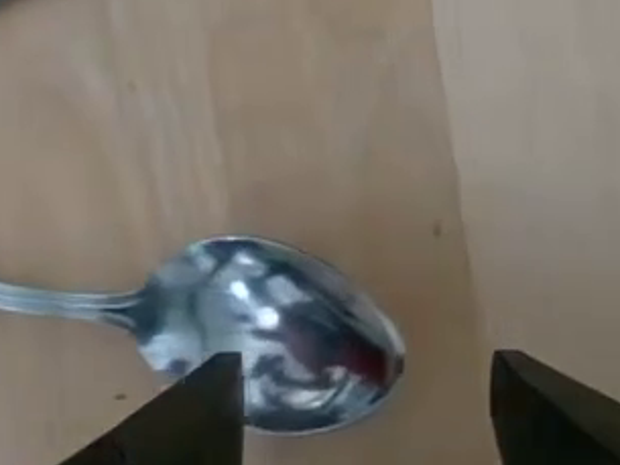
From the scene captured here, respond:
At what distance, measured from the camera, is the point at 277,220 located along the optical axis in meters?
0.14

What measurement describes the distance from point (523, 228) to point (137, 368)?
0.09 m

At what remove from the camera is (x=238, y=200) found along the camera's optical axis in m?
0.14

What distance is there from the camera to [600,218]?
0.13 meters

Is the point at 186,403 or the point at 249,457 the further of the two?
the point at 249,457

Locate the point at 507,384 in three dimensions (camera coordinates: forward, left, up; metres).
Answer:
(0.096, -0.029, -0.023)

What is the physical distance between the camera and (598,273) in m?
0.13

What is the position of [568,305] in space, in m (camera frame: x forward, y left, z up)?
(0.129, -0.051, -0.015)

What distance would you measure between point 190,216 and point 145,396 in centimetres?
4.2

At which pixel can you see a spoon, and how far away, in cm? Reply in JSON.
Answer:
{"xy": [55, 311], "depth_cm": 14.7}

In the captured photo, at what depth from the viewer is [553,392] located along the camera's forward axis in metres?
0.09

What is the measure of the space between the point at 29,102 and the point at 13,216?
2.6cm

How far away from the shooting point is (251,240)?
130 millimetres

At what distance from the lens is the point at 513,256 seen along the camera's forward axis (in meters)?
0.13

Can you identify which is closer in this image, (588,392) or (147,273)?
(588,392)

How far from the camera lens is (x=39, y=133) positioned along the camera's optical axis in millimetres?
150

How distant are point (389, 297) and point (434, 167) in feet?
0.09
